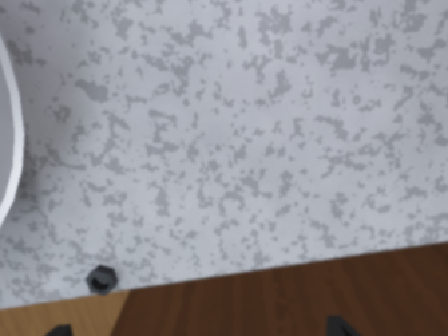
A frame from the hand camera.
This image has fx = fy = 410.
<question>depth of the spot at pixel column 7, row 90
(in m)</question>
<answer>roughly 0.162 m</answer>
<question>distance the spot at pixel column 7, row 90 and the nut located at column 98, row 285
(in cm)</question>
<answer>roughly 9.8 cm</answer>
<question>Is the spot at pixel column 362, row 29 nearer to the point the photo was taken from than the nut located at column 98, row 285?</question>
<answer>yes</answer>
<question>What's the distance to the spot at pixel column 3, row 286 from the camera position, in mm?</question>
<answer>roughly 208 mm</answer>
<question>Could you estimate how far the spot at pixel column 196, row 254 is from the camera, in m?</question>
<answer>roughly 0.200 m</answer>
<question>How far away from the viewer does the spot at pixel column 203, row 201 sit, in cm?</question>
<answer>roughly 19.2 cm</answer>
